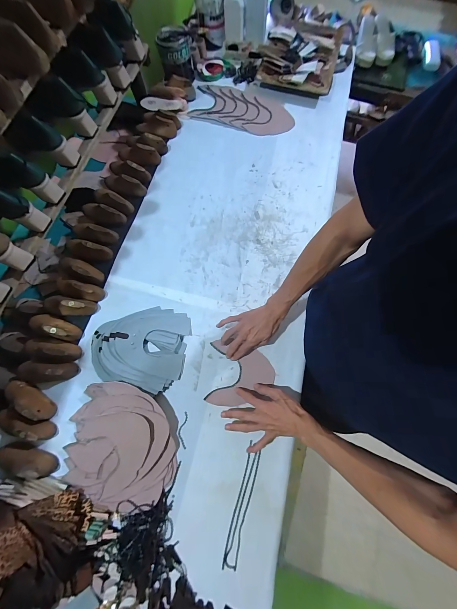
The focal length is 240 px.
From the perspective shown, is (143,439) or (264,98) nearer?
(143,439)

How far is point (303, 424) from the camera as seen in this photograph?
48.5 centimetres

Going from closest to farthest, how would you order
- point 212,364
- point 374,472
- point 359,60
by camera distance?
point 374,472 → point 212,364 → point 359,60

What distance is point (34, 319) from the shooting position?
0.658 m

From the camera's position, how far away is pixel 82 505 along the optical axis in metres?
0.570

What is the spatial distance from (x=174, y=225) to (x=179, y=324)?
30.1 cm

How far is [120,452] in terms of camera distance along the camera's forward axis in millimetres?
575

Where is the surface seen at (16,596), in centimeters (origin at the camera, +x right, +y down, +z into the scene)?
(-37.8, 52.1, 51.2)

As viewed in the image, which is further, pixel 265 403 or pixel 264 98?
pixel 264 98

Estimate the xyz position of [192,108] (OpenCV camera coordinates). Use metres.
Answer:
(-0.123, -0.696, 0.804)

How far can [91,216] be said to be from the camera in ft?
2.379

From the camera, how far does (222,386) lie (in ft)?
2.043

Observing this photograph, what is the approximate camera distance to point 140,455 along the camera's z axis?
57.7cm

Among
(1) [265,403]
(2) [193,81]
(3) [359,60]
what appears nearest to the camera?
(1) [265,403]

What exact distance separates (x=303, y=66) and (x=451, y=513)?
1.159 m

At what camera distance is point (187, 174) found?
2.550ft

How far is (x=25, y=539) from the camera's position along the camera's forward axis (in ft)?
1.718

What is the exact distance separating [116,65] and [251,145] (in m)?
0.444

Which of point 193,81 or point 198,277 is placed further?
point 193,81

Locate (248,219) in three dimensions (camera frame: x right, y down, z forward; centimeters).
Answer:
(6.6, -26.6, 71.9)

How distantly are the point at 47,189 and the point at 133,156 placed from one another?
27.4cm

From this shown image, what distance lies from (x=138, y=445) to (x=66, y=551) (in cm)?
19.6

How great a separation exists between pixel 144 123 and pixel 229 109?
0.296 metres
